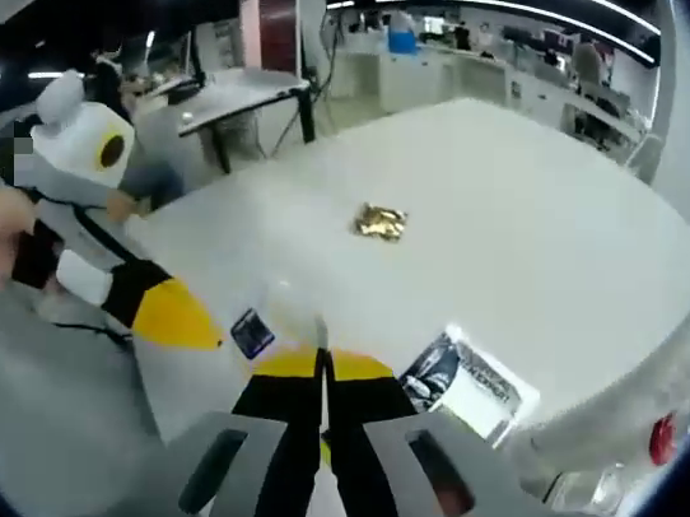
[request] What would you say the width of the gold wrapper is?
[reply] About 68 millimeters
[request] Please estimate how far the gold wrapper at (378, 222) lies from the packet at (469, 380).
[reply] About 220 millimeters
